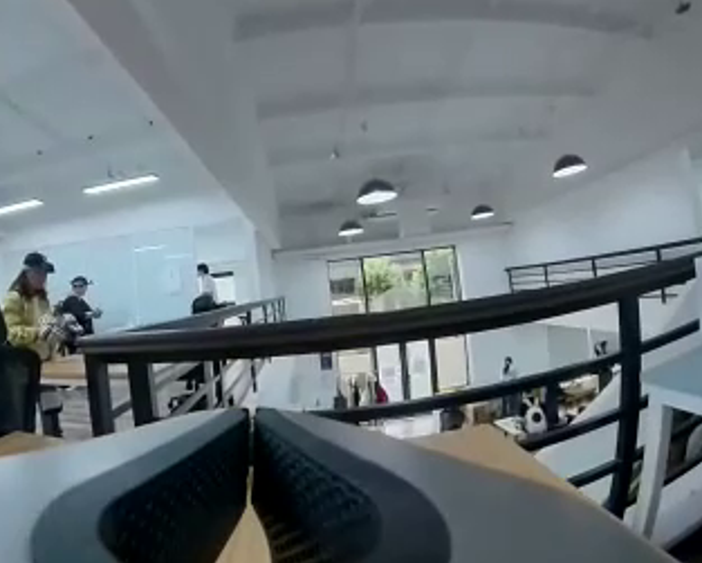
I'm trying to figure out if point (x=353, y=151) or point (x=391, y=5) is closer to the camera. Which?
point (x=391, y=5)
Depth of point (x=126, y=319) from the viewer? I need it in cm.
474
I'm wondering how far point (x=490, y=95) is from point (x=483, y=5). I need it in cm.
190
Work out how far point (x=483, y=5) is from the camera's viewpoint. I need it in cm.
294
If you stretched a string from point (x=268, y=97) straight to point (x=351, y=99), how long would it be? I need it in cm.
117
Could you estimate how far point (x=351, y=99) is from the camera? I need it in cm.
438
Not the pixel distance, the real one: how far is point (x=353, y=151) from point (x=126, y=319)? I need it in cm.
494
